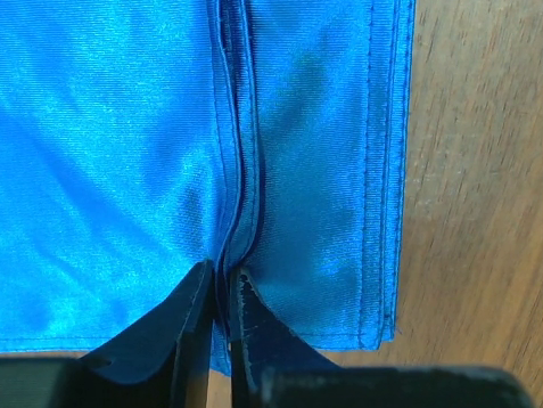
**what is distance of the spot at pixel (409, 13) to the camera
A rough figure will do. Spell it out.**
twelve centimetres

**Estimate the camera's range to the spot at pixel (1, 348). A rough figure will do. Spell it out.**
eighteen centimetres

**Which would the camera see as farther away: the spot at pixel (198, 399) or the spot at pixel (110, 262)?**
the spot at pixel (110, 262)

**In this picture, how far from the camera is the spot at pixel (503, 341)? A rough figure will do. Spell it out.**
fifteen centimetres

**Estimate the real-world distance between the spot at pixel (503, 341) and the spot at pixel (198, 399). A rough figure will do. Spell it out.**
eleven centimetres

